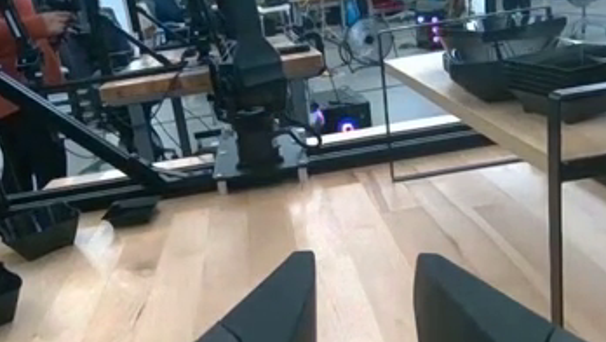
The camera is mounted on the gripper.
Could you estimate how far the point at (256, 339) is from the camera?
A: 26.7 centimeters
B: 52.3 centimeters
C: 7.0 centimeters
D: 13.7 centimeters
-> C
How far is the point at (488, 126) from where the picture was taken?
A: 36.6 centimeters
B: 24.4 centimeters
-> A
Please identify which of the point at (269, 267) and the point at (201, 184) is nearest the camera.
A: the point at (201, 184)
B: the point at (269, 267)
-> B
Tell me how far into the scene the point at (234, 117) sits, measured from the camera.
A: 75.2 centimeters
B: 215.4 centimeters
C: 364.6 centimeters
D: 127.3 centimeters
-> A
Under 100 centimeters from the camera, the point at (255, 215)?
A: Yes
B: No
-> A
